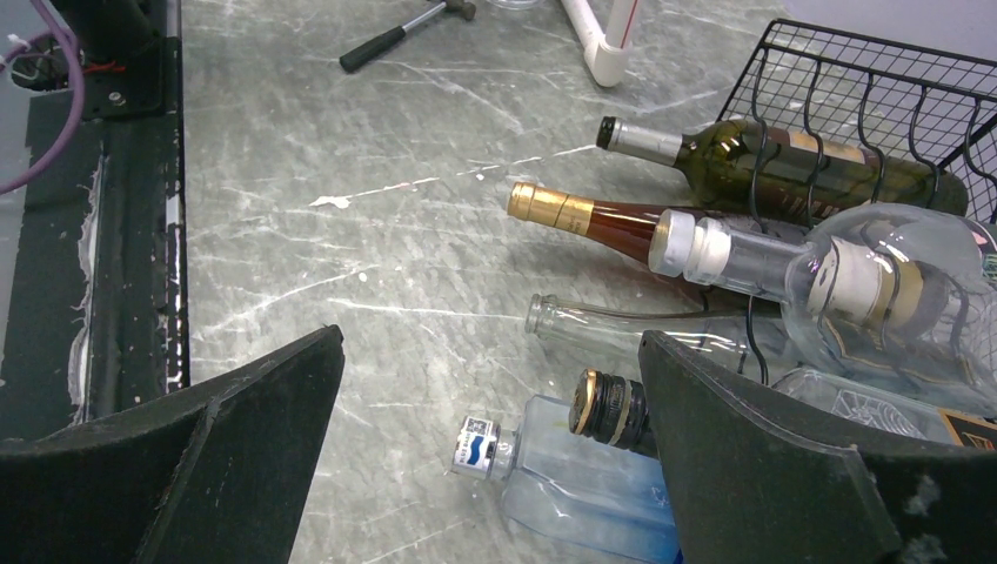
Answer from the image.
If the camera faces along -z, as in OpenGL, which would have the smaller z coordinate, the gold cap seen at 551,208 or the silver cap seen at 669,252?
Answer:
the gold cap
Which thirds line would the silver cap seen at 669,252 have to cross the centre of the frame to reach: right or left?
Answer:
left
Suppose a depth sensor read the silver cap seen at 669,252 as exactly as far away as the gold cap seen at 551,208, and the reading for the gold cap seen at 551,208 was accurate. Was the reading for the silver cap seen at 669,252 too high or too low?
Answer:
too high
